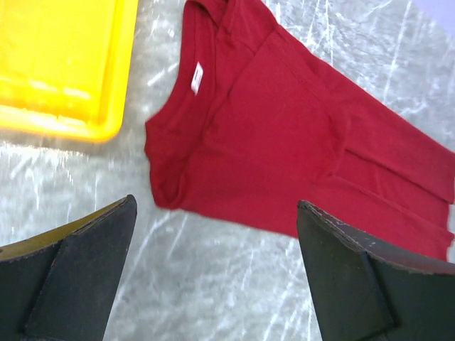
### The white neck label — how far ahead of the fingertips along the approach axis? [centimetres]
20

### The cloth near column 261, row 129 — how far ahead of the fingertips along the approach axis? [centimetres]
18

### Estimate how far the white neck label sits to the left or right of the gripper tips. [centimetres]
3 to the left

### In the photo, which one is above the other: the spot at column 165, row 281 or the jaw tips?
the jaw tips

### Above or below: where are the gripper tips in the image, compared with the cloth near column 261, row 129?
below

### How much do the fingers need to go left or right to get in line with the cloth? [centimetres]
5 to the right

